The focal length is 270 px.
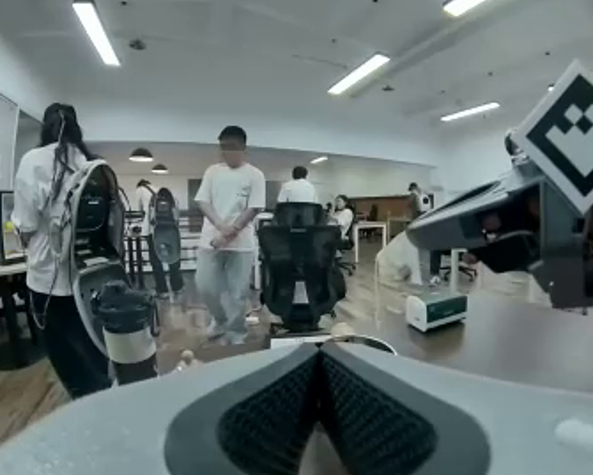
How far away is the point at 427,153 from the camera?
243.18 inches

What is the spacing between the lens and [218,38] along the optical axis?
350.8 cm

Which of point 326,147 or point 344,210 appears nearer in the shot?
point 344,210

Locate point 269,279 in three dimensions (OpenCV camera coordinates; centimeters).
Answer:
(-18.9, 29.5, 188.9)

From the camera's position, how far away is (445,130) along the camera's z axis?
5.686 metres

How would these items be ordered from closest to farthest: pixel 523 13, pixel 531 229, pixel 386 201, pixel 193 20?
pixel 531 229 → pixel 523 13 → pixel 193 20 → pixel 386 201

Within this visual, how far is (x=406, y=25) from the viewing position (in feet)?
9.589

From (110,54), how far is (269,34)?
91.77 inches

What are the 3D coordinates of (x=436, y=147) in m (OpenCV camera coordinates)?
(3.701, -2.353, 6.268)

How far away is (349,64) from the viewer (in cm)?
416.0

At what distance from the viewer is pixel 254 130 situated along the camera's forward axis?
4.576 m

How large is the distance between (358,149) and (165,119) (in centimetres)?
378.4

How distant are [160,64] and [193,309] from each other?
154.26 inches

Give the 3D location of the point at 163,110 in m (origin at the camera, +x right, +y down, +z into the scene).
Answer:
(-2.220, -2.036, 3.917)

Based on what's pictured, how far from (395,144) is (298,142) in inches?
96.60

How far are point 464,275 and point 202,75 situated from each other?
17.941 feet

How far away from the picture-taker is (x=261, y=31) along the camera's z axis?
3408 mm

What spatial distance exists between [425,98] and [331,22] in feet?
9.156

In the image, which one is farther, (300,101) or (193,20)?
(300,101)

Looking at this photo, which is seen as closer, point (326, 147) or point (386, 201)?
point (326, 147)

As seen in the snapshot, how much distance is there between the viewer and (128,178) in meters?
4.397

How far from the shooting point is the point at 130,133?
3.757 m

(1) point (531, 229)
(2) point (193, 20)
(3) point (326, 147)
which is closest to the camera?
(1) point (531, 229)
